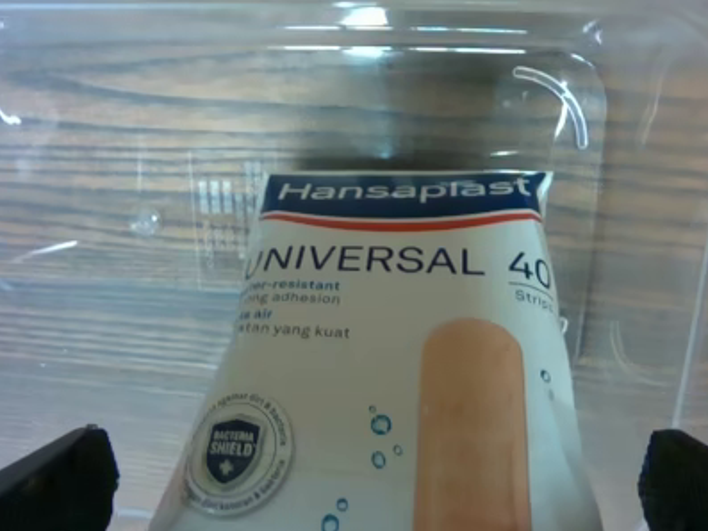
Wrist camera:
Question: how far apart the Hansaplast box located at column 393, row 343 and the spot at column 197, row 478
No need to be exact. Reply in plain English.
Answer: Roughly 4 centimetres in a straight line.

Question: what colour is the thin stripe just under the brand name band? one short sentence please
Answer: the thin stripe is red.

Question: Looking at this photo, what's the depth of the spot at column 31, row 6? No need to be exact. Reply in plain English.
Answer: I'd say 18 centimetres.

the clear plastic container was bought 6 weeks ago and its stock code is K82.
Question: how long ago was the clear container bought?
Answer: 6 weeks ago

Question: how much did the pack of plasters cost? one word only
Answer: unknown

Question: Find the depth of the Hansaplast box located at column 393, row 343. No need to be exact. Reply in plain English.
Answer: It's about 11 centimetres away.

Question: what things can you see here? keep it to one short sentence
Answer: a hansaplast plaster pack, a clear plastic container, a wood-grain surface and two dark gripper tips.

